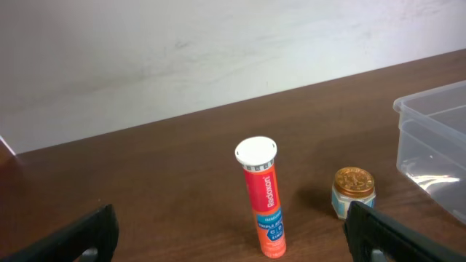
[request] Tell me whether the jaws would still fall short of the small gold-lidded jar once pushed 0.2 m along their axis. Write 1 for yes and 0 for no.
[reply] 0
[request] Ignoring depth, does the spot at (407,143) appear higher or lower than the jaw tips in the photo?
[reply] In the photo, the spot at (407,143) appears higher than the jaw tips.
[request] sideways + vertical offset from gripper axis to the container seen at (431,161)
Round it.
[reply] The alignment correction needed for the container seen at (431,161) in the gripper frame is 0.21 m right and 0.07 m down.
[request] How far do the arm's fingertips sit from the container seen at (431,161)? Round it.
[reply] Measured from the fingertips, the container seen at (431,161) is 0.27 m away.
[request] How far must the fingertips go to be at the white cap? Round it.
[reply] The distance from the fingertips to the white cap is 0.09 m.
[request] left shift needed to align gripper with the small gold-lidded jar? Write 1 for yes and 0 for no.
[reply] 0
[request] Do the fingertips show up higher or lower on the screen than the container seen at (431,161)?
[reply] In the camera image, the fingertips appear lower than the container seen at (431,161).
